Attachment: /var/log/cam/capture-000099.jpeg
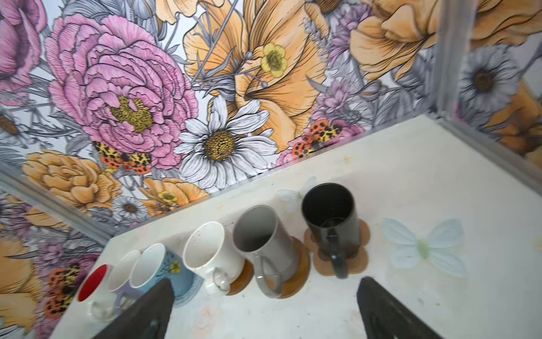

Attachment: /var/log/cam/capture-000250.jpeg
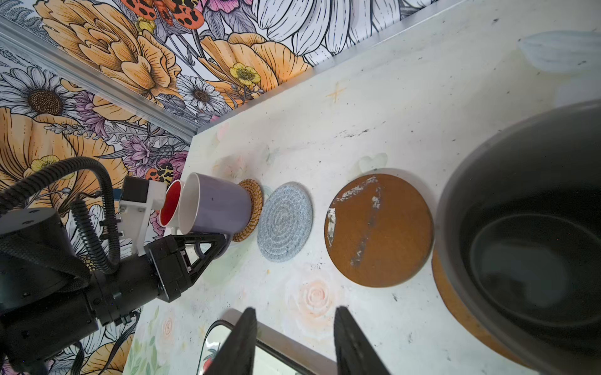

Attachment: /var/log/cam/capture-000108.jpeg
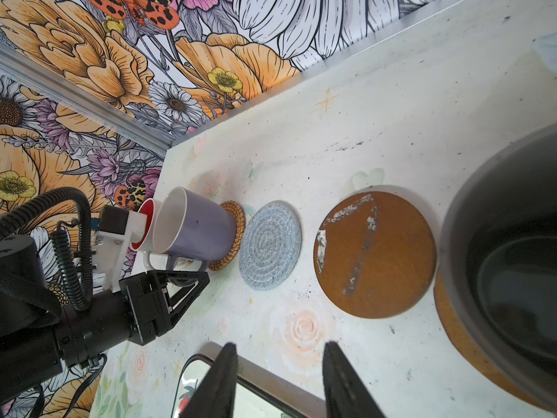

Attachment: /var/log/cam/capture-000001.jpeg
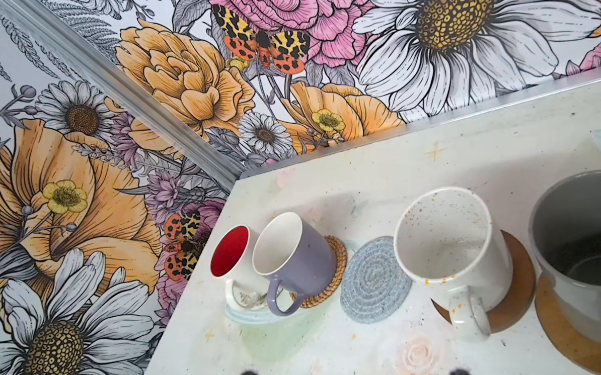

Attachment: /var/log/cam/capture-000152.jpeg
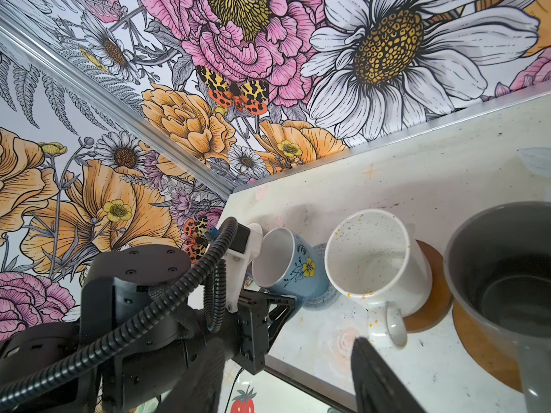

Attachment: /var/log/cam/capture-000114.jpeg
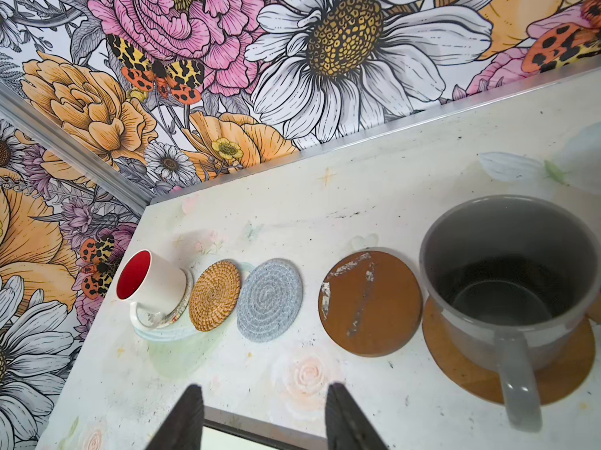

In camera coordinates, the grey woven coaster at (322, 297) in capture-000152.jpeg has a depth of 34.8 cm.
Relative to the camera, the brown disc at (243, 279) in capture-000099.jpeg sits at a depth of 37.8 cm.
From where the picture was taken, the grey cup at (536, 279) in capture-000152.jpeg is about 18.9 cm away.
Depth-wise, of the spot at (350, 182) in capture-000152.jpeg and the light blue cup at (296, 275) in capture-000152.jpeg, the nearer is the light blue cup at (296, 275) in capture-000152.jpeg.
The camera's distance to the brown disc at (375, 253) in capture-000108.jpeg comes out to 20.7 cm.
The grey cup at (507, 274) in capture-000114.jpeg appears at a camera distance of 26.3 cm.
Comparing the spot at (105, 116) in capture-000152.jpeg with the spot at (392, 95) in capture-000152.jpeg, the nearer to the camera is the spot at (392, 95) in capture-000152.jpeg.
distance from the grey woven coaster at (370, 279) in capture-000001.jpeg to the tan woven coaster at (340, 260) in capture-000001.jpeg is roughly 6.4 cm
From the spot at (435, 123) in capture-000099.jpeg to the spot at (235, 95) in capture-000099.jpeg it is 46.7 cm.
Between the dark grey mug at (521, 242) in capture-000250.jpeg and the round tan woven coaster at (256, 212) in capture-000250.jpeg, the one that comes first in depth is the dark grey mug.
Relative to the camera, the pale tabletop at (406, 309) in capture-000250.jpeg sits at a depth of 18.7 cm.
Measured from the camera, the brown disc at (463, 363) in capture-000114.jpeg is 26.1 cm away.
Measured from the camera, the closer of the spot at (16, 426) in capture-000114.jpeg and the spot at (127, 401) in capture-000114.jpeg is the spot at (127, 401) in capture-000114.jpeg.
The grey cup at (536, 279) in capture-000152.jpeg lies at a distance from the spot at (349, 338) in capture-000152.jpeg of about 19.9 cm.
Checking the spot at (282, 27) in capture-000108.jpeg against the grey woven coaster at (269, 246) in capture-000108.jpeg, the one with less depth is the grey woven coaster at (269, 246) in capture-000108.jpeg.
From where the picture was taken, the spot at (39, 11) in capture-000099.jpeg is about 36.7 cm away.
